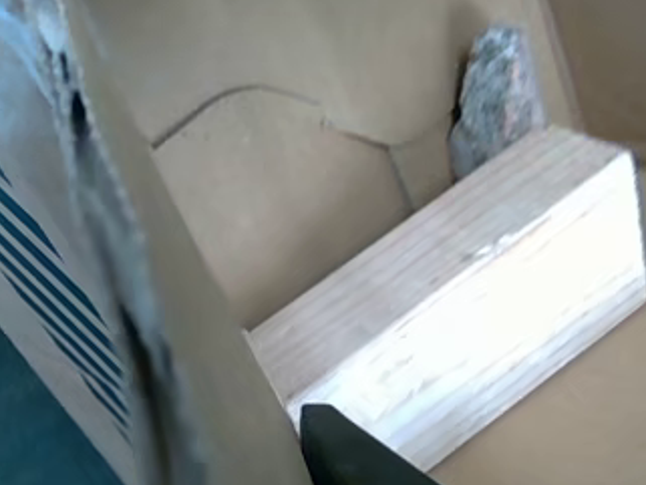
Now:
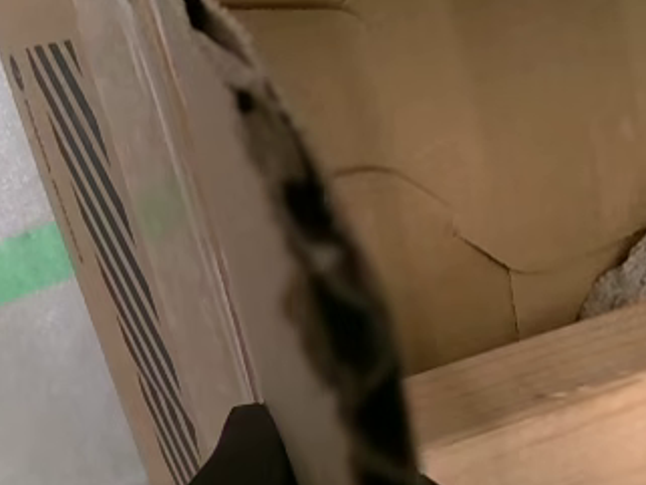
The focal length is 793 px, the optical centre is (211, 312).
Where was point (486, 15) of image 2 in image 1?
out of view
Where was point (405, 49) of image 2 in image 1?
out of view
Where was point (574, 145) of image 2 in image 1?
[418, 20]
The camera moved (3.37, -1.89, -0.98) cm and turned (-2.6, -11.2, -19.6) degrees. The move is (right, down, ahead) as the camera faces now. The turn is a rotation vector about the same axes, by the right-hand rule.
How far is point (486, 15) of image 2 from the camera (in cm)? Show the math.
Same point in image 1: out of view, so can't triangulate
Estimated depth ≈ 23.1 cm
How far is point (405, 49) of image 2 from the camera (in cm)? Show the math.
Same point in image 1: out of view, so can't triangulate
Estimated depth ≈ 23.0 cm
